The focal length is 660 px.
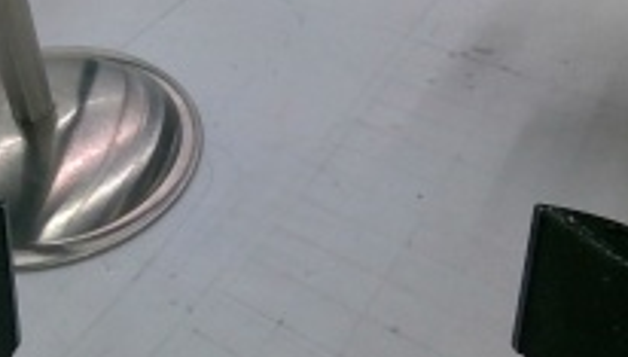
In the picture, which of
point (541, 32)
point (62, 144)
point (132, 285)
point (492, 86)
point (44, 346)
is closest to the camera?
point (44, 346)

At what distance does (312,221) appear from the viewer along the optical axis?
27.6 cm

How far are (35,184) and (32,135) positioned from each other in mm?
27

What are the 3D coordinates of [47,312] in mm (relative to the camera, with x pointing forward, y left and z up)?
(228, 98, -49)

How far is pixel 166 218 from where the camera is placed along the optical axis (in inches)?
10.54

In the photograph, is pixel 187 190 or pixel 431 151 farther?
pixel 431 151

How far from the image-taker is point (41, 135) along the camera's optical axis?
0.279 metres

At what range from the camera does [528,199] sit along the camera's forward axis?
299mm

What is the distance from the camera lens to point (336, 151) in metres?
0.308

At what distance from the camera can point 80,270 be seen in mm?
244

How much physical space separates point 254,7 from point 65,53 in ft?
0.376

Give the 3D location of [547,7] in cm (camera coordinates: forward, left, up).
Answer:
(41.4, -13.1, 9.8)

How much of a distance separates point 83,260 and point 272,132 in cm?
10.9

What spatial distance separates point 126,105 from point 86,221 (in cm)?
7.2

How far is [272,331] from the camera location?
0.237m

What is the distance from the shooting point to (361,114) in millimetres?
329

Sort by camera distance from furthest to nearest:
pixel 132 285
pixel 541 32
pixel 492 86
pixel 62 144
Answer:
1. pixel 541 32
2. pixel 492 86
3. pixel 62 144
4. pixel 132 285

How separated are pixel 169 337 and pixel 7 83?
0.423 feet

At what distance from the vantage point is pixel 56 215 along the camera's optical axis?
25.4 centimetres

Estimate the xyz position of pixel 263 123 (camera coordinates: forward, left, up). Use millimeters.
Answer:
(317, 25, 26)

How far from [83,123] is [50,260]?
0.075 meters

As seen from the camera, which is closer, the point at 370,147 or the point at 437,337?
the point at 437,337

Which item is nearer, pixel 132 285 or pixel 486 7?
pixel 132 285
